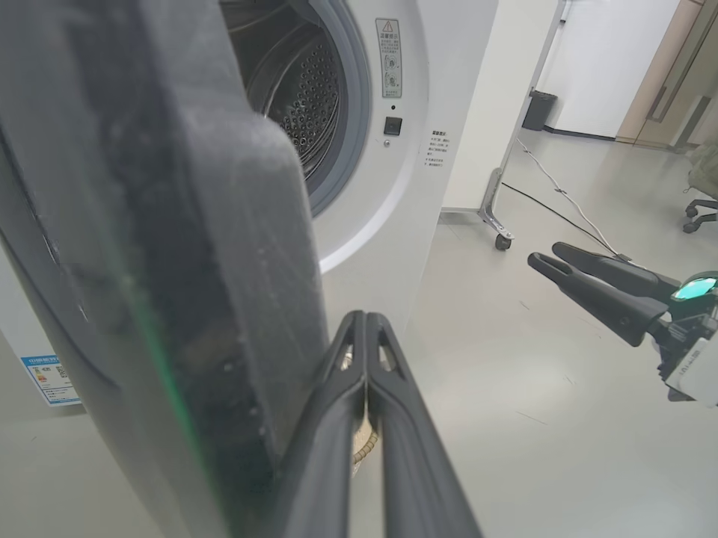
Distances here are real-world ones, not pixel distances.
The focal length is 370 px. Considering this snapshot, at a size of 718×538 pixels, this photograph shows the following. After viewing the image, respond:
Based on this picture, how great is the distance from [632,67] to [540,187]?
1.676 metres

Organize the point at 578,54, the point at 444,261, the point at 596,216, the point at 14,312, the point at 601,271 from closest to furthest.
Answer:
1. the point at 601,271
2. the point at 14,312
3. the point at 444,261
4. the point at 596,216
5. the point at 578,54

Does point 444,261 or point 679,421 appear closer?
point 679,421

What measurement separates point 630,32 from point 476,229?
2295 mm

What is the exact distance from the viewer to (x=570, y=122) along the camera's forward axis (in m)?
2.659

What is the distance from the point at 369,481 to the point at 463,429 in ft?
0.627

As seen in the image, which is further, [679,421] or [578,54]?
[578,54]

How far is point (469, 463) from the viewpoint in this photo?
585 millimetres

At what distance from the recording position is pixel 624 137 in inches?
111.68

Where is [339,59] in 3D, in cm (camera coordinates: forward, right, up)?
(37.4, -2.0, 22.0)

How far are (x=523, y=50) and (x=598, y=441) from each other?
0.975m

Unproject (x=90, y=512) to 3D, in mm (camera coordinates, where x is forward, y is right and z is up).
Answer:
(464, -345, -313)

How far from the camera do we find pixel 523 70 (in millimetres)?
1002

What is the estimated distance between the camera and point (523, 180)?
176.4cm

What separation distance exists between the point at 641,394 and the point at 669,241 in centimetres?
110.5

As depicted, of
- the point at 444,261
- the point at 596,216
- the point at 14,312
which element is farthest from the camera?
the point at 596,216

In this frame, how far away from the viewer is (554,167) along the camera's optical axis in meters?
2.002

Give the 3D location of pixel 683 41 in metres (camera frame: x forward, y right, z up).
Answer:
(2.403, 2.351, 1.655)

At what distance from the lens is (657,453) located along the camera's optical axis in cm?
64.3

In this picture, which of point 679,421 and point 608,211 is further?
point 608,211

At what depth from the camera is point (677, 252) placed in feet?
4.670

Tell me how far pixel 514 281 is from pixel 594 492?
22.47 inches

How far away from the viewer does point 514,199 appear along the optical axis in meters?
1.543
